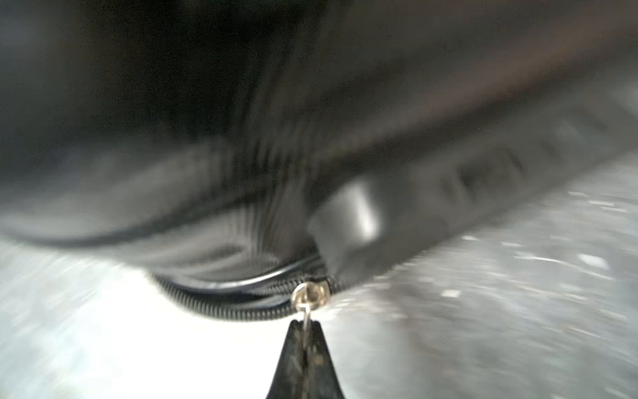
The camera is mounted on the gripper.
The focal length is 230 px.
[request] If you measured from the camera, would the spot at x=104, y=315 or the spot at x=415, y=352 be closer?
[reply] spot at x=415, y=352
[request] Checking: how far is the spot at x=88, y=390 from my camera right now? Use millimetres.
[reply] 170
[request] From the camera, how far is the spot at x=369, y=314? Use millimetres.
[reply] 172
